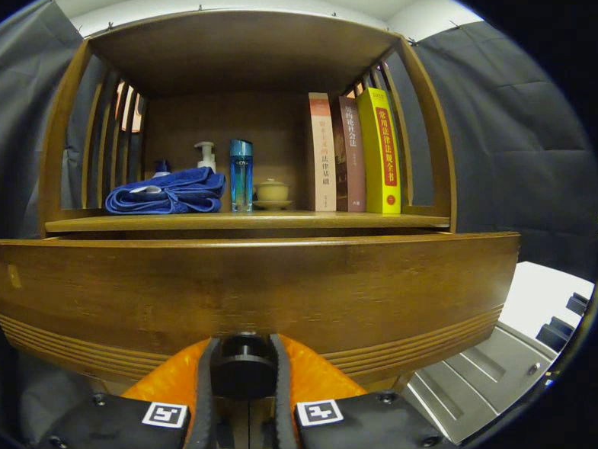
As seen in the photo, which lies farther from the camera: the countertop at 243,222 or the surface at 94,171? surface at 94,171
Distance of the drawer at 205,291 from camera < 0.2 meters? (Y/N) Y
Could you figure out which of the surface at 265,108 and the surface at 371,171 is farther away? surface at 265,108
